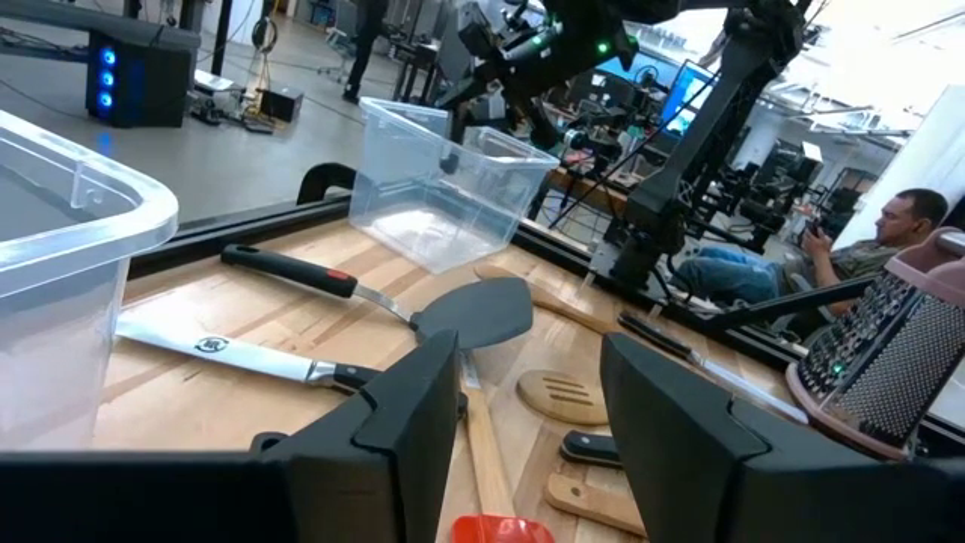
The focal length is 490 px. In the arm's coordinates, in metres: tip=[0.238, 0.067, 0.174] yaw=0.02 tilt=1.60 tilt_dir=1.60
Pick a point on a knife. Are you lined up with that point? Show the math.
Knife: at (243, 355)
Spot straight below the gripper: below the picture
Error right in the picture ≈ -0.122 m
Error up in the picture ≈ 0.188 m
Picture right, in the arm's axes = (cos(yaw), sin(yaw)) = (cos(0.02), sin(0.02)) = (1.000, 0.020)
Picture up, in the arm's axes = (-sin(yaw), cos(yaw)) = (-0.020, 1.000)
Move = error right × picture right + error up × picture up = -0.122 × (1.000, 0.020) + 0.188 × (-0.020, 1.000) = (-0.126, 0.186) m
New position = tip + move = (0.238, 0.067) + (-0.126, 0.186) = (0.112, 0.253) m
Distance to move = √((-0.126)² + 0.186²) = 0.225 m
Lined up (within 0.02 m)? 0.225 ≥ 0.02, so no
